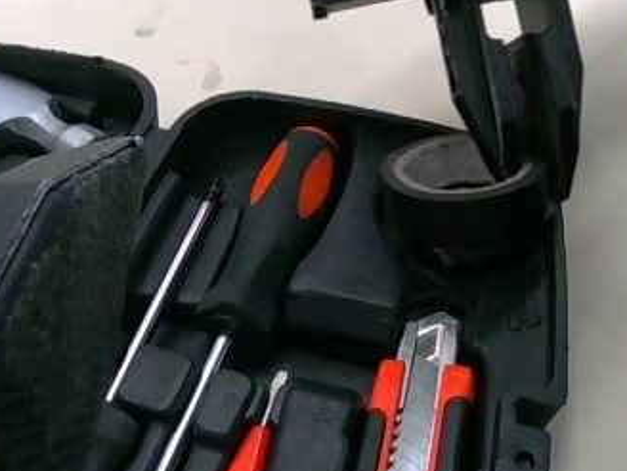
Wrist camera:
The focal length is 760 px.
The spot at pixel x=278, y=144 sits 0.280m from the camera.
Measured from the camera, the spot at pixel x=538, y=79 is 0.233m away.
The spot at pixel x=551, y=173 has a depth from the camera of 0.237m.
Looking through the camera, the open case at pixel x=536, y=399 is about 0.197m away.
The estimated distance from the open case at pixel x=536, y=399 to the spot at pixel x=188, y=380 is 0.093m.
The estimated depth of the spot at pixel x=188, y=380 from the camera is 0.208m.
The vector from the spot at pixel x=259, y=426 to the spot at pixel x=538, y=79 has a length of 0.134m.
